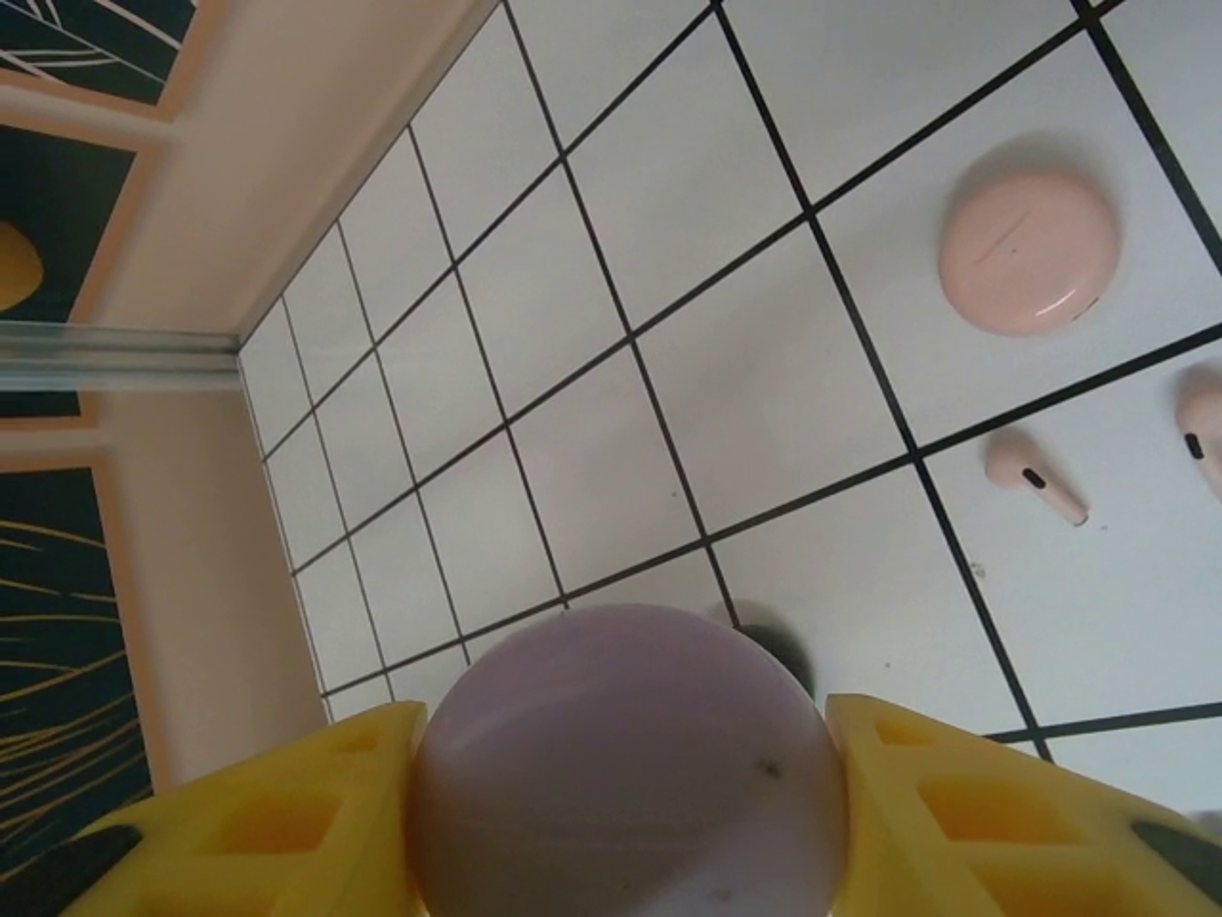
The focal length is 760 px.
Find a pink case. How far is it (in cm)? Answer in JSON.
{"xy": [1032, 249], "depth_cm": 22.2}
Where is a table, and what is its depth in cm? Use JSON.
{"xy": [631, 249], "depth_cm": 34.7}
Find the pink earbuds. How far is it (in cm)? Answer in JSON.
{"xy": [1037, 478], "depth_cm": 23.0}
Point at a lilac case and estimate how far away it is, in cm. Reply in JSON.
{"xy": [631, 746], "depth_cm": 7.5}
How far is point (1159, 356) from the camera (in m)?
0.22
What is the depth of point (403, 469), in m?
0.49
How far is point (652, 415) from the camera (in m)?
0.35
